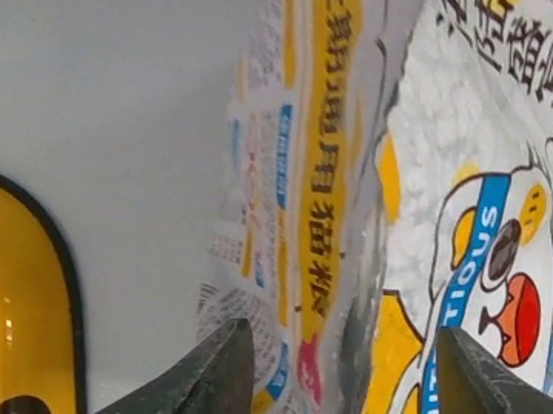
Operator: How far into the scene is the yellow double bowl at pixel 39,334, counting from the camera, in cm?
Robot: Somewhere near 46.0cm.
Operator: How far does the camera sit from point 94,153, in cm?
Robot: I'd say 48.1cm.
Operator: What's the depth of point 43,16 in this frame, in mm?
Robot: Looks like 498mm.
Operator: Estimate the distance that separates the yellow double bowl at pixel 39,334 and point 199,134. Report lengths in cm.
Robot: Close to 17.3cm.
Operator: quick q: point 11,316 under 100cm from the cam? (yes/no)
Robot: yes
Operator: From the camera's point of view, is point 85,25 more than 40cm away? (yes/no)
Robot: yes
